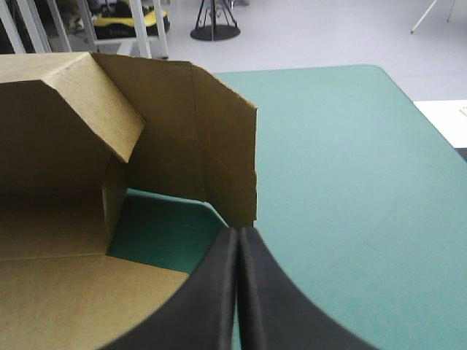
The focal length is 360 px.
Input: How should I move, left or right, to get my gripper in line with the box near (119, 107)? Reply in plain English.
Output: The box lies to the gripper's left.
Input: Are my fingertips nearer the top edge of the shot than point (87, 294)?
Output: Yes.
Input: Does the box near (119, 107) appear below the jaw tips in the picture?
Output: No.
